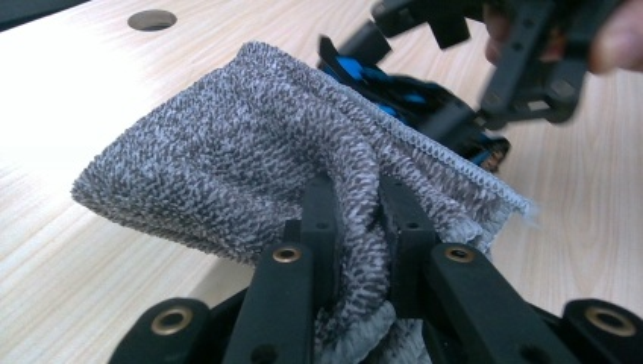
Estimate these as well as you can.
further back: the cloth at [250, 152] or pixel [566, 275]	Pixel [566, 275]
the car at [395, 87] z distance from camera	6.5 inches
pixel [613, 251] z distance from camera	8.7 inches
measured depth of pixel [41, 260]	7.2 inches
